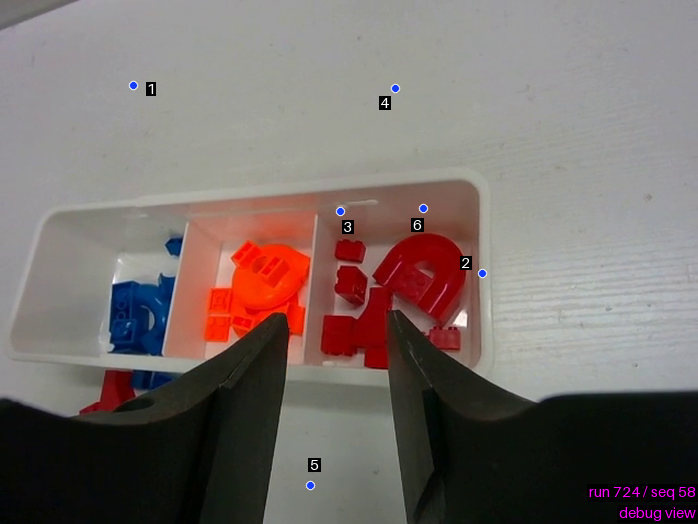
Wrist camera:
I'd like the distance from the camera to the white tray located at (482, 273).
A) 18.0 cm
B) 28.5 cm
A
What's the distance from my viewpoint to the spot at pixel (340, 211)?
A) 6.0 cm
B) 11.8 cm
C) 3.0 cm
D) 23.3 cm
D
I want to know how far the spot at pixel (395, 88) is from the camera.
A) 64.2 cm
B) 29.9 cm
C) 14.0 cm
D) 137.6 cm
B
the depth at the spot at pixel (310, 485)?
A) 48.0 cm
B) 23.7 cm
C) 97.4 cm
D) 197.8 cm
B
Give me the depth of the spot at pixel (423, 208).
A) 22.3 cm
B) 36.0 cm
A
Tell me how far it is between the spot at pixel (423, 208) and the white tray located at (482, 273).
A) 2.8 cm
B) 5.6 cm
B
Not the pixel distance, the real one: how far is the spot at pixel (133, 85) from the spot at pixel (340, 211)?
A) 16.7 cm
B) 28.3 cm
B
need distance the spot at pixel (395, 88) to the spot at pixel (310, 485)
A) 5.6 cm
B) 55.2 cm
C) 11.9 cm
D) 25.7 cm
D
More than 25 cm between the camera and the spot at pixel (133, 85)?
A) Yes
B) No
A
